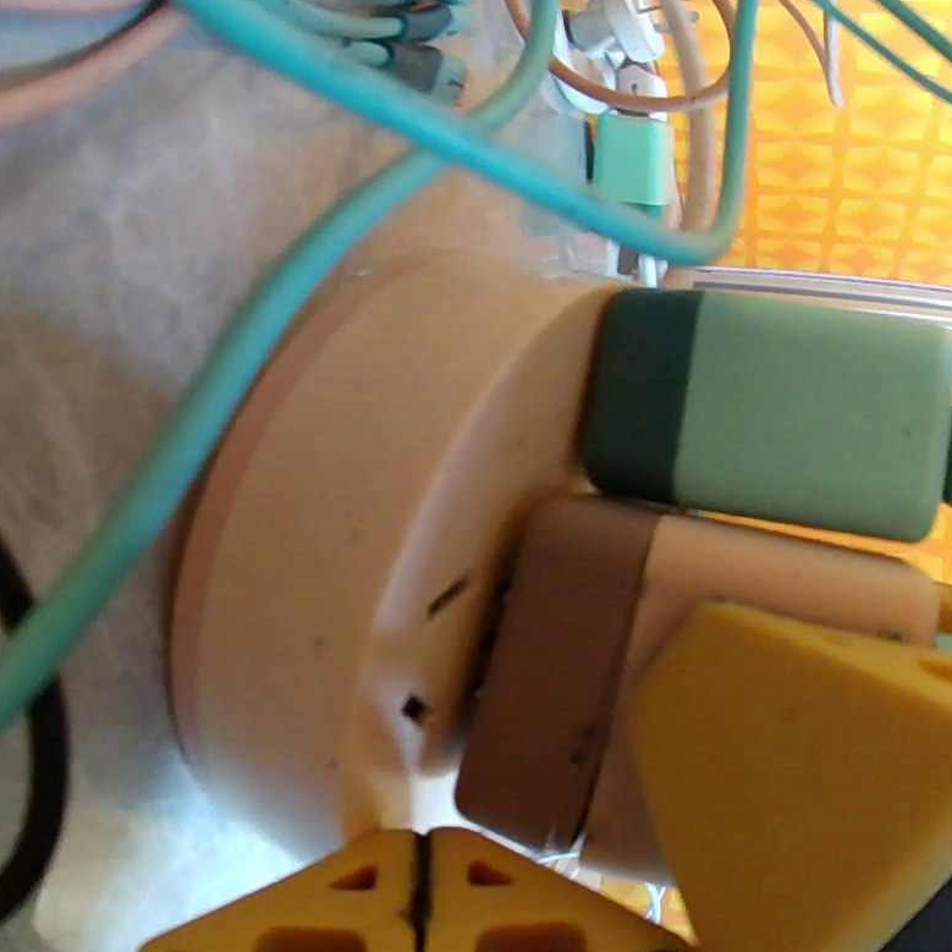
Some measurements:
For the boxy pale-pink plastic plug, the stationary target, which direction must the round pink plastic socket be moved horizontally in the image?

Right.

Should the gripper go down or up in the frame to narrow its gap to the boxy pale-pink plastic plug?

Up.

